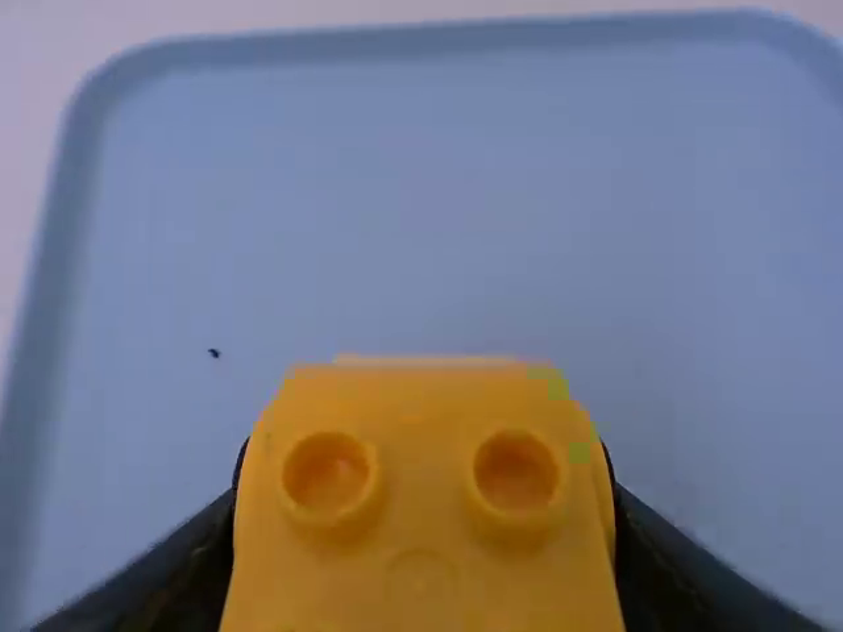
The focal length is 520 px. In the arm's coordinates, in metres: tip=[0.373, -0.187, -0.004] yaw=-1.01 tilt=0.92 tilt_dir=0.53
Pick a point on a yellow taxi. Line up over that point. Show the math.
Yellow taxi: at (423, 573)
Spot straight below the gripper: (426, 511)
Offset right in the image ≈ -0.001 m
Offset up in the image ≈ -0.010 m
Image right, in the arm's axes = (cos(yaw), sin(yaw)) = (cos(-1.01), sin(-1.01)) = (0.532, -0.847)
Image up, in the arm's axes = (-sin(yaw), cos(yaw)) = (0.847, 0.532)
Move = offset right × image right + offset up × image up = -0.001 × (0.532, -0.847) + (-0.010) × (0.847, 0.532) = (-0.009, -0.004) m
Target = tip + move = (0.373, -0.187) + (-0.009, -0.004) = (0.364, -0.191) m
Distance to move = √((-0.009)² + (-0.004)²) = 0.010 m
Lined up before the move (within 0.02 m)? 0.010 < 0.02, so yes
